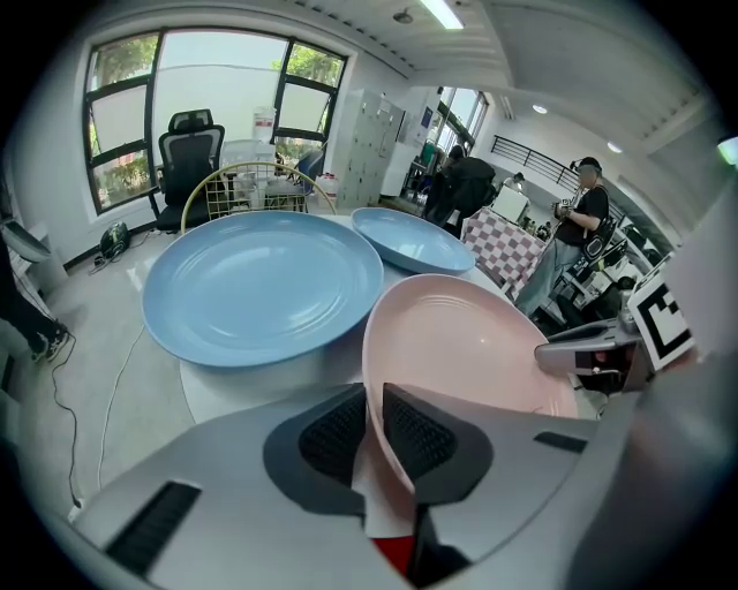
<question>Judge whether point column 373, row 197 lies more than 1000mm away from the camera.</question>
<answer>yes</answer>
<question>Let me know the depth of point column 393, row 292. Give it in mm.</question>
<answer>about 144mm</answer>
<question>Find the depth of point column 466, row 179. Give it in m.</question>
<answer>about 1.225m</answer>
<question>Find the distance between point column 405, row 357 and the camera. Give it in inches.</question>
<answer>about 5.6in</answer>
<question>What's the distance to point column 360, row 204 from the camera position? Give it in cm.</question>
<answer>about 278.8cm</answer>
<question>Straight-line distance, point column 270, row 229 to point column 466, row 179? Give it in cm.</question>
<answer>about 168.4cm</answer>
